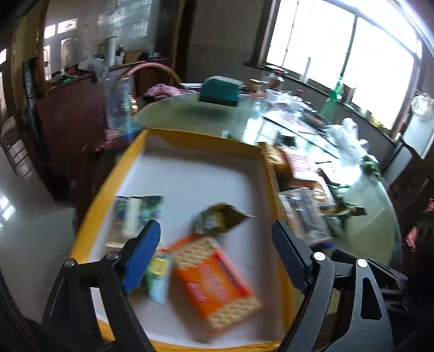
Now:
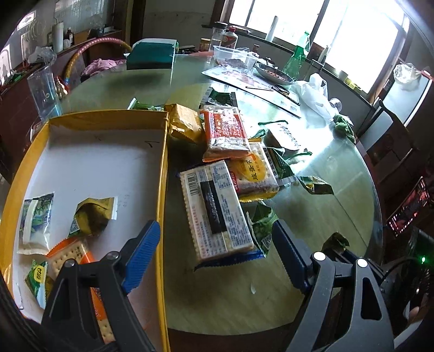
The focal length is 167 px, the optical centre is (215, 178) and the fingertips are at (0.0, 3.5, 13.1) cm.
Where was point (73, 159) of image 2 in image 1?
[177, 170]
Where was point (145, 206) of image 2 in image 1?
[255, 214]
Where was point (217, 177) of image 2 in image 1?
[303, 197]
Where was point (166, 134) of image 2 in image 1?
[268, 165]
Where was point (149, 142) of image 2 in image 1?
[245, 168]
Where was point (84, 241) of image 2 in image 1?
[212, 237]
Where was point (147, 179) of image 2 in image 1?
[252, 195]
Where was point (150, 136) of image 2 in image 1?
[245, 163]
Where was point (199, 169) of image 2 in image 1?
[290, 191]
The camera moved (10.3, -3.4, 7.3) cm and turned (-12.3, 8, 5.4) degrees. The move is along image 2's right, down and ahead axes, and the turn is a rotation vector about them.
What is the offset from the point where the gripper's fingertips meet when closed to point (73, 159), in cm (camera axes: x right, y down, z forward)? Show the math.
Match in image 1: (177, 170)
Lens distortion: too large to triangulate
Depth by eye ≈ 17.8 cm
Right of the camera ≈ -20.7 cm
Down from the camera ≈ -2.8 cm
From the fingertips = (right, down, depth) − fingertips = (-20.7, -2.8, 17.8) − (0.0, 3.5, 13.1) = (-20.7, -6.3, 4.7) cm
If I closed now, would that point be between the fingertips? no
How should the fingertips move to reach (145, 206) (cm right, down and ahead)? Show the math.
Match in image 1: (255, 214)
Lens distortion: small
With the camera's turn undone = (255, 214) rotated by (12.3, -8, -5.4) degrees = (232, 175)
Disparity in x = 232 − 145 = 87 px
Pixels from centre = 232 − 215 = 17 px
Depth = (focal length × move right − pixels from centre × move ahead) ÷ disparity = (167 × 10.3 − 17 × 7.3) ÷ 87 = (1720.1 − 124.1) ÷ 87 = 1596 ÷ 87 = 18.3 cm
Right of the camera ≈ -8.3 cm
Down from the camera ≈ 3.3 cm
From the fingertips = (right, down, depth) − fingertips = (-8.3, 3.3, 18.3) − (0.0, 3.5, 13.1) = (-8.3, -0.2, 5.2) cm
If I closed now, would that point be between the fingertips? no
